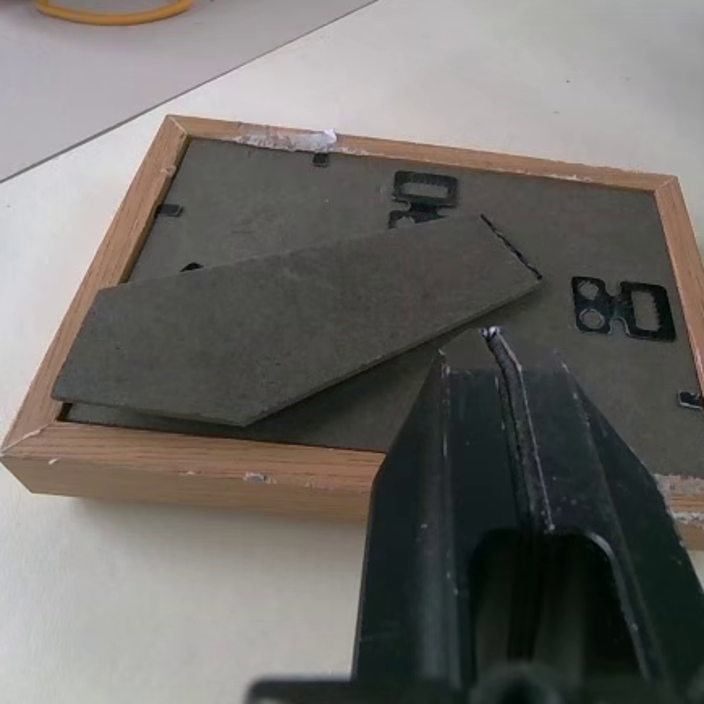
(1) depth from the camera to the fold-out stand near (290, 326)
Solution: 14.5 cm
